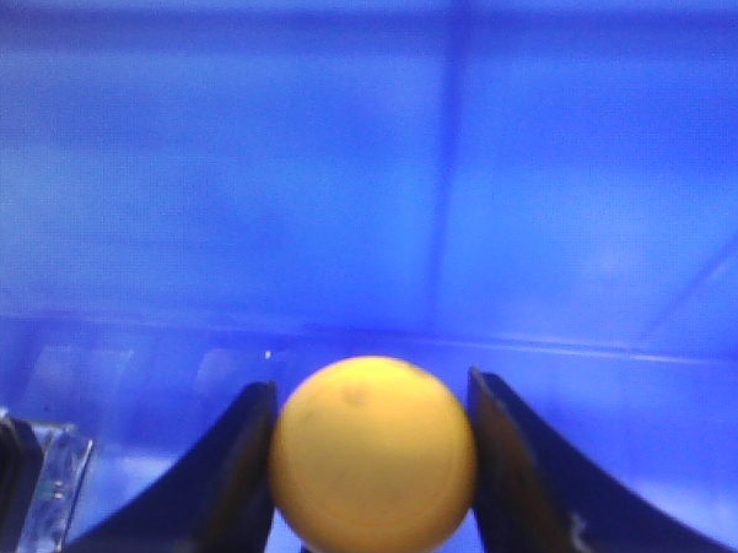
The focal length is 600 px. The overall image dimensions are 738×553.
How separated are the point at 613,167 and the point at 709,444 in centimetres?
10.7

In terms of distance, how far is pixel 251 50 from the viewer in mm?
95

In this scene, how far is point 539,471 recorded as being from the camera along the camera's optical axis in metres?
0.081

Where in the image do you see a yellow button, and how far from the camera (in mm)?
(372,461), 102 mm

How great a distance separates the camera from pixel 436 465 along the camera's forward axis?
10.1 cm

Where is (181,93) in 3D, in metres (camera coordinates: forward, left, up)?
(0.105, 0.033, 0.032)

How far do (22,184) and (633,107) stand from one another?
0.417ft

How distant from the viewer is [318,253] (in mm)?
151

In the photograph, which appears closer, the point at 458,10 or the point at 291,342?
the point at 458,10

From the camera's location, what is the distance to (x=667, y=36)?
8.5 cm

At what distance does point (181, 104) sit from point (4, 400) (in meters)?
0.139

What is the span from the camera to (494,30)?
8.7 centimetres

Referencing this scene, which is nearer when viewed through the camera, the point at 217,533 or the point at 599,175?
the point at 217,533

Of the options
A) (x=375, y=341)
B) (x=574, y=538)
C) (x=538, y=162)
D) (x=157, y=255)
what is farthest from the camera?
(x=375, y=341)

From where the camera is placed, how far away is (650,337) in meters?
0.177

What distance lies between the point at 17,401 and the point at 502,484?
16.7 centimetres

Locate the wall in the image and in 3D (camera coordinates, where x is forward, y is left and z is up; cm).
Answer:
[463, 164], at (11.5, -1.8, 2.1)

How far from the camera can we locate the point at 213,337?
198 mm

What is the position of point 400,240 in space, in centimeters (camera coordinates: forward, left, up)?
(14.2, -0.8, 0.8)
